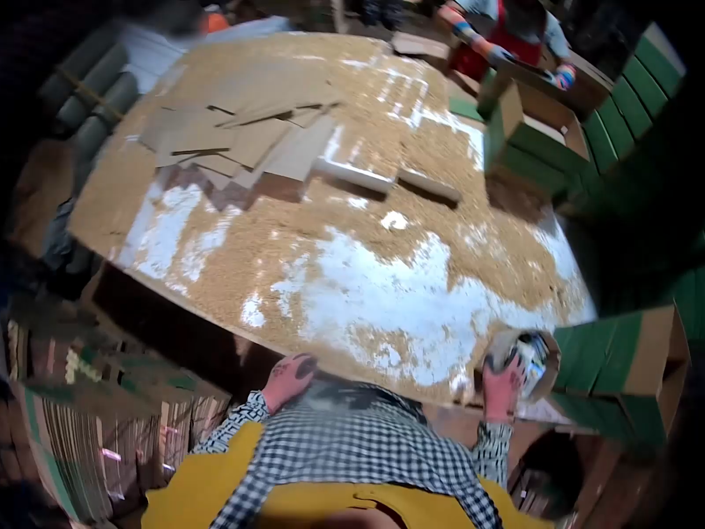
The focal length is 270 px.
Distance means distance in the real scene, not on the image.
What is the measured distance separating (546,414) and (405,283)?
60.5 centimetres

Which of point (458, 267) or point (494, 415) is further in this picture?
point (458, 267)

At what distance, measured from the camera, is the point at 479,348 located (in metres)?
0.62

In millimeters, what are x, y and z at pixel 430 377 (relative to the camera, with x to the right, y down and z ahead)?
(197, 276, 608)

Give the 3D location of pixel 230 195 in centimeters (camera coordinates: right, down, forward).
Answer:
(-35.8, -20.9, 72.7)

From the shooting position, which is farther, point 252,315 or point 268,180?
point 268,180

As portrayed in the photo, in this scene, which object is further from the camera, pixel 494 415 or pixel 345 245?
pixel 345 245

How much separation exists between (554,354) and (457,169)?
1.804ft

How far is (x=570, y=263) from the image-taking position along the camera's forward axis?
67.3 centimetres

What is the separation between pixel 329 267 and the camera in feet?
2.22

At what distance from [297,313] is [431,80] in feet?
3.19

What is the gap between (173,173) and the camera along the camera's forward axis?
72.4 cm

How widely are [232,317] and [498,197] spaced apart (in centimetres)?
82.4

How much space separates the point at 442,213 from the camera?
70.9 centimetres

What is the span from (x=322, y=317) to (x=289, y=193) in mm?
351

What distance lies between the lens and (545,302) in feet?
2.11

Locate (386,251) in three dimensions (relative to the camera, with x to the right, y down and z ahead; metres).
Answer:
(0.086, -0.032, 0.688)

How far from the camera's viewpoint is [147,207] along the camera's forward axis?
0.67m

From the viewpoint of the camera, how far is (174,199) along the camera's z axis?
725 millimetres

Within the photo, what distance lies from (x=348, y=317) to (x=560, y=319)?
64.9cm

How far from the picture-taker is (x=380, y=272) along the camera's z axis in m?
0.67
